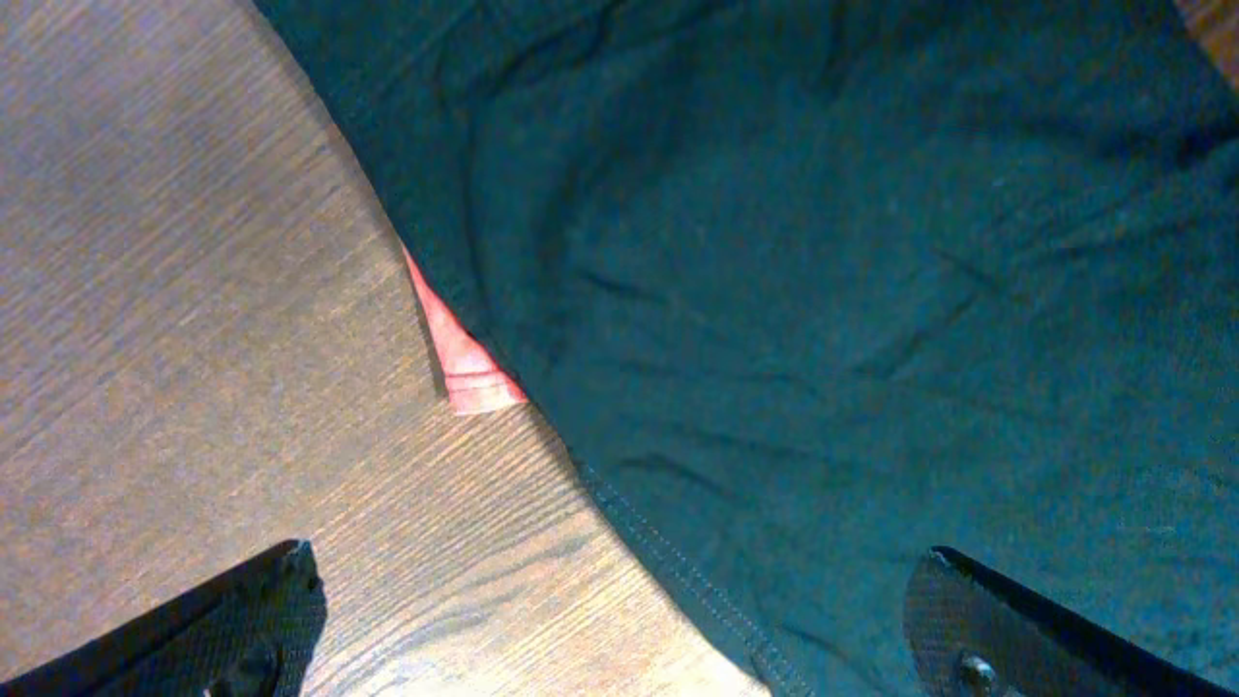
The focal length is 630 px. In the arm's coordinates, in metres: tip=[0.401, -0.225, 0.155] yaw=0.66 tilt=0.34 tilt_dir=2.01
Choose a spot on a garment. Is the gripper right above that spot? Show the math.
Garment: pixel (823, 235)
Where the gripper would land: (586, 400)
Offset right in the picture ~ 0.088 m
Offset up in the picture ~ 0.062 m
Picture right, in the arm's axes = (cos(yaw), sin(yaw)) = (cos(0.66), sin(0.66)) = (0.790, 0.613)
Picture up, in the arm's axes = (-sin(yaw), cos(yaw)) = (-0.613, 0.790)
Move = offset right * picture right + offset up * picture up = 0.088 * (0.790, 0.613) + 0.062 * (-0.613, 0.790) = (0.032, 0.103) m
Target = tip + move = (0.401, -0.225) + (0.032, 0.103) = (0.433, -0.122) m
Distance to move = sqrt(0.032**2 + 0.103**2) = 0.108 m
Lined up (within 0.02 m)? 0.108 >= 0.02, so no
